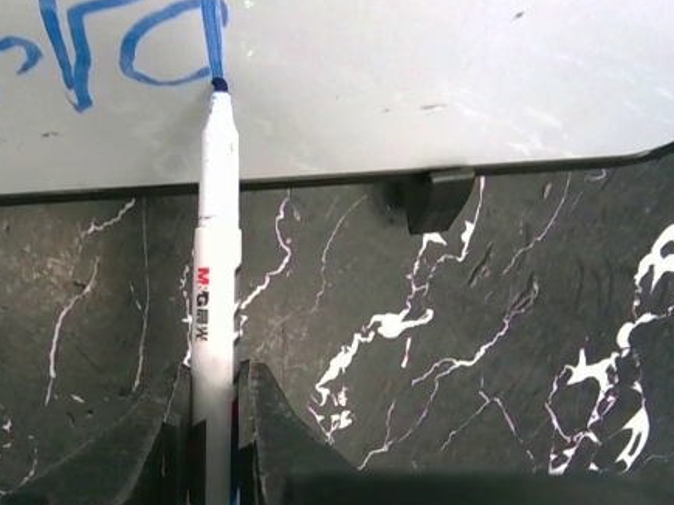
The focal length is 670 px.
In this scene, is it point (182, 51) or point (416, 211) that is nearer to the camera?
point (182, 51)

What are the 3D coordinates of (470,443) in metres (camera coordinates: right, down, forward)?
(0.050, 0.073, 0.261)

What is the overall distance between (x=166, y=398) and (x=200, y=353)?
1.9 centimetres

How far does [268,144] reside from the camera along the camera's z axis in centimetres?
17.1

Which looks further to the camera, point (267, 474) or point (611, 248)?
point (611, 248)

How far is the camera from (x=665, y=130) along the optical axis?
0.197 metres

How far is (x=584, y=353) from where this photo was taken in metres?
0.264

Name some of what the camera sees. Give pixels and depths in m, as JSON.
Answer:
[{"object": "marker", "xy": [216, 228], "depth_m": 0.138}]

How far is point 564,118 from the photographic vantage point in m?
0.182

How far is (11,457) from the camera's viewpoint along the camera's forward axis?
215 mm

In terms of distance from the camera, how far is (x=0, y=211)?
19.8cm

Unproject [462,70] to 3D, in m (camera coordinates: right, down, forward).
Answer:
(0.027, -0.040, 0.155)

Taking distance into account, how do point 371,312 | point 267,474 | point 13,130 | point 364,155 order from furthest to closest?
point 371,312 → point 364,155 → point 13,130 → point 267,474

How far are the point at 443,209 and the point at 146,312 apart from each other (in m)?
0.100

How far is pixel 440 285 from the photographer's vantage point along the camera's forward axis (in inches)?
9.55

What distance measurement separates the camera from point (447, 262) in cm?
24.1

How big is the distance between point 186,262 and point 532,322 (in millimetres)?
128

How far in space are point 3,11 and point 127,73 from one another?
0.027m
